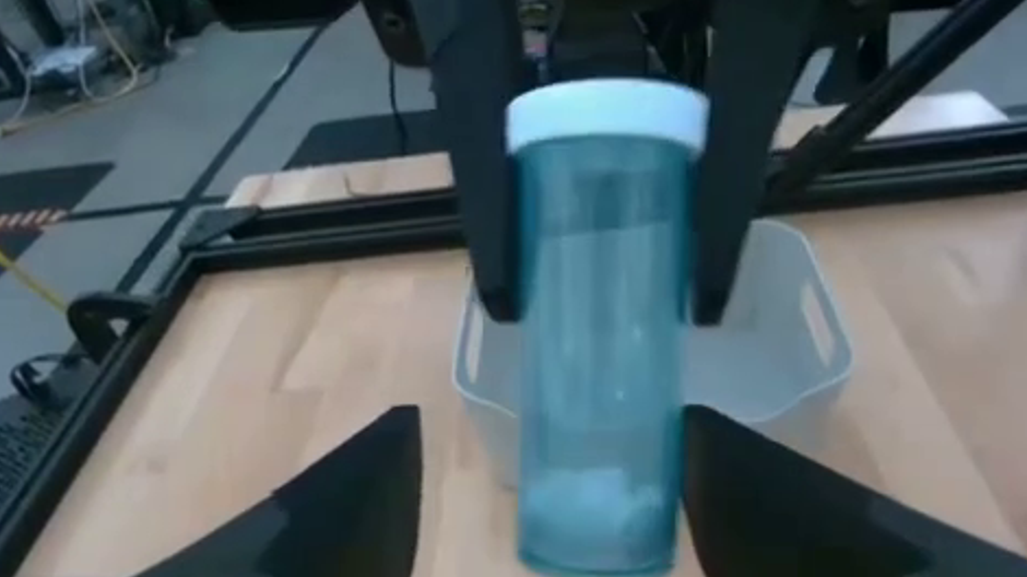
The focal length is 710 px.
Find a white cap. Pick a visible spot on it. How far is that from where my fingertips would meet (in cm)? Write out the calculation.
Where the fingertips would meet: pixel (554, 440), depth ≈ 11.0 cm
White cap: pixel (606, 106), depth ≈ 8.4 cm
Ahead = object depth − fingertip depth = 8.4 − 11.0 = -2.6 cm
Right of the fingertips ≈ 0.4 cm
Down from the fingertips ≈ -4.4 cm
Distance = √(ahead² + right² + down²) = √((-2.6)² + 0.4² + (-4.4)²) = 5.1 cm
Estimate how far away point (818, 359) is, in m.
0.37
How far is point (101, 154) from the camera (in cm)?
324.8
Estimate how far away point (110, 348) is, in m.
0.58
